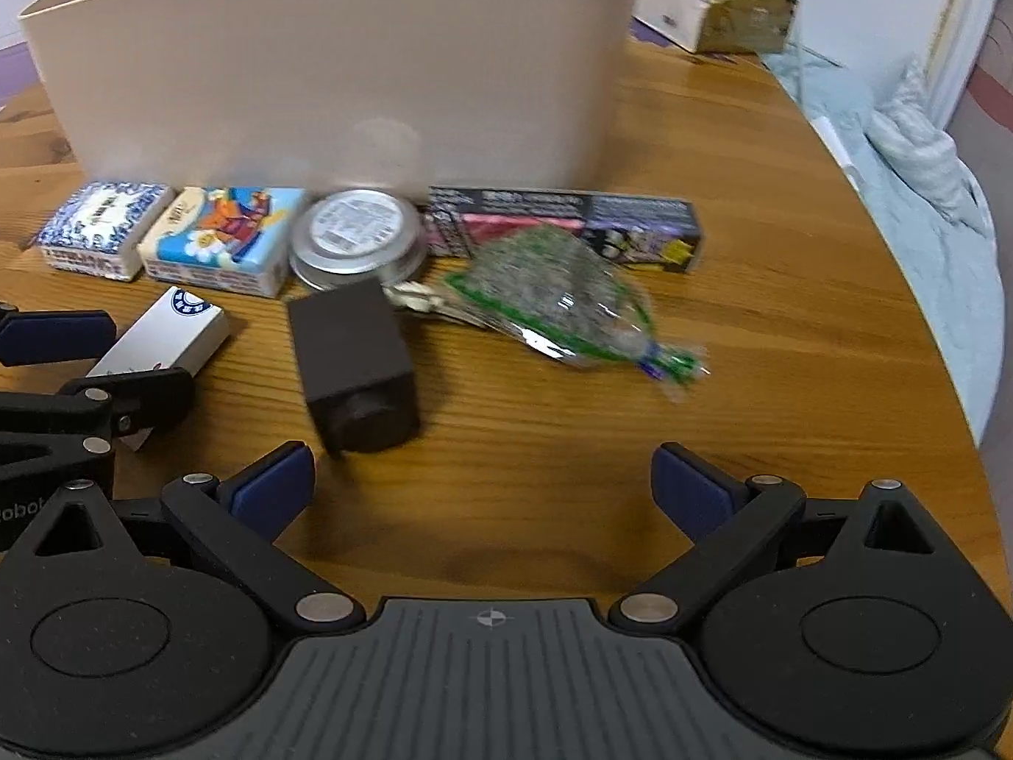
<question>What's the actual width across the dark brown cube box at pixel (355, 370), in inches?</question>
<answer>1.2</answer>
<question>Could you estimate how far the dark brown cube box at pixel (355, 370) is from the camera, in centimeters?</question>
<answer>14.7</answer>
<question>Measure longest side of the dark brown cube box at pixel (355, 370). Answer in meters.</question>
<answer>0.052</answer>
